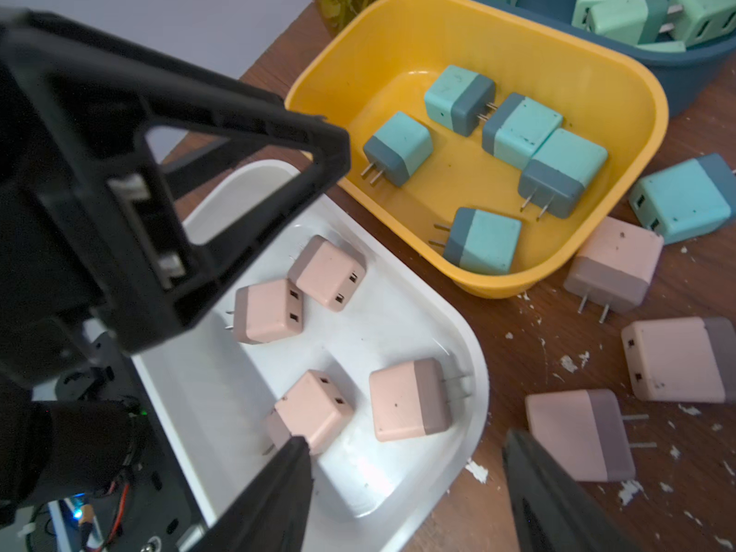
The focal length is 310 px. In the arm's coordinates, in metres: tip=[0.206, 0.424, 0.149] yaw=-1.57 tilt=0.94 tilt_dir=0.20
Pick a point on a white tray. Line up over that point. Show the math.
White tray: pixel (216, 382)
Spot straight below the gripper: (446, 446)
Offset right in the picture ≈ -0.173 m
Offset up in the picture ≈ 0.039 m
Picture right, in the arm's axes = (cos(yaw), sin(yaw)) = (cos(-1.57), sin(-1.57)) = (0.001, -1.000)
Picture up, in the arm's axes = (-sin(yaw), cos(yaw)) = (1.000, 0.001)
Move = offset right × picture right + offset up × picture up = -0.173 × (0.001, -1.000) + 0.039 × (1.000, 0.001) = (0.039, 0.173) m
Goal = tip + move = (0.206, 0.424) + (0.039, 0.173) = (0.245, 0.597) m
Length of the move = √(0.039² + 0.173²) = 0.177 m
Lined up before the move (within 0.02 m)? 0.177 ≥ 0.02, so no
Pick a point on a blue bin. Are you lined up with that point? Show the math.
Blue bin: pixel (684, 72)
Spot straight below the gripper: (446, 446)
Offset right in the picture ≈ 0.167 m
Offset up in the picture ≈ 0.198 m
Picture right, in the arm's axes = (cos(yaw), sin(yaw)) = (cos(-1.57), sin(-1.57)) = (0.001, -1.000)
Picture up, in the arm's axes = (-sin(yaw), cos(yaw)) = (1.000, 0.001)
Move = offset right × picture right + offset up × picture up = 0.167 × (0.001, -1.000) + 0.198 × (1.000, 0.001) = (0.198, -0.167) m
Goal = tip + move = (0.206, 0.424) + (0.198, -0.167) = (0.404, 0.257) m
Length of the move = √(0.198² + (-0.167)²) = 0.259 m
Lined up (within 0.02 m)? 0.259 ≥ 0.02, so no
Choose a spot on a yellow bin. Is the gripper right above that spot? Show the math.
Yellow bin: pixel (376, 68)
Spot straight below the gripper: (446, 446)
Offset right in the picture ≈ -0.043 m
Offset up in the picture ≈ 0.302 m
Picture right, in the arm's axes = (cos(yaw), sin(yaw)) = (cos(-1.57), sin(-1.57)) = (0.001, -1.000)
Picture up, in the arm's axes = (-sin(yaw), cos(yaw)) = (1.000, 0.001)
Move = offset right × picture right + offset up × picture up = -0.043 × (0.001, -1.000) + 0.302 × (1.000, 0.001) = (0.302, 0.043) m
Goal = tip + move = (0.206, 0.424) + (0.302, 0.043) = (0.508, 0.467) m
Length of the move = √(0.302² + 0.043²) = 0.305 m
Lined up (within 0.02 m)? 0.305 ≥ 0.02, so no
